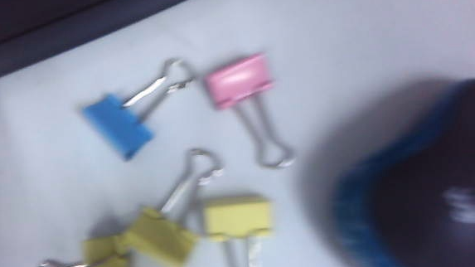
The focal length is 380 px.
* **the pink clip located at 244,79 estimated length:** 2.7cm.
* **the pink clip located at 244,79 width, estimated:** 1.5cm.
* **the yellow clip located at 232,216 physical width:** 1.6cm.
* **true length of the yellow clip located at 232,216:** 2.6cm.
